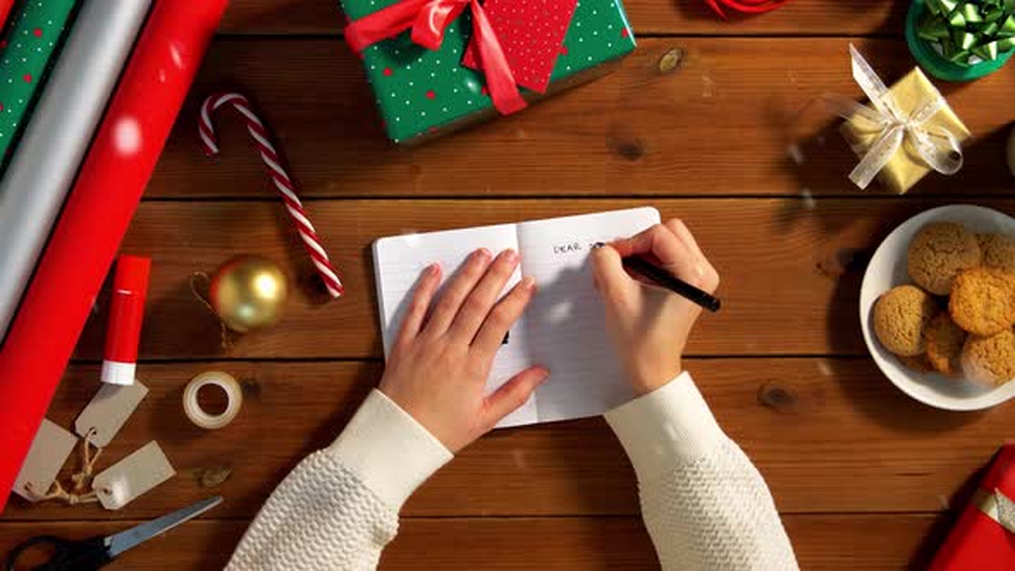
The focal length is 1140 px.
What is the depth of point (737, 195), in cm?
100.2
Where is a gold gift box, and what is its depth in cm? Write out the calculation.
Location: (905, 153)
Edge pixels: (878, 179), (935, 88)
Size in the image = sqrt((935 - 878)^2 + (179 - 88)^2) = 107 px
Physical size ≈ 9.1 cm
Distance = focal length * physical size / size in the image = 1140 * 9.1 / 107 = 97.0 cm
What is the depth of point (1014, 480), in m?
0.981
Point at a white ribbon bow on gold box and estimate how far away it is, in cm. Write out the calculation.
Location: (898, 128)
Edge pixels: (826, 95), (957, 171)
Size in the image = sqrt((957 - 826)^2 + (171 - 95)^2) = 151 px
Physical size ≈ 12.8 cm
Distance = focal length * physical size / size in the image = 1140 * 12.8 / 151 = 96.6 cm
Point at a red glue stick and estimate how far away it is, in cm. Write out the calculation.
Location: (126, 320)
Edge pixels: (116, 384), (135, 257)
Size in the image = sqrt((135 - 116)^2 + (384 - 257)^2) = 128 px
Physical size ≈ 10.8 cm
Distance = focal length * physical size / size in the image = 1140 * 10.8 / 128 = 96.2 cm
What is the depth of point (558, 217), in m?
0.992
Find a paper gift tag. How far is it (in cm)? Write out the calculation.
Location: (43, 460)
Edge pixels: (24, 497), (61, 427)
Size in the image = sqrt((61 - 24)^2 + (497 - 427)^2) = 79 px
Physical size ≈ 6.9 cm
Distance = focal length * physical size / size in the image = 1140 * 6.9 / 79 = 99.6 cm
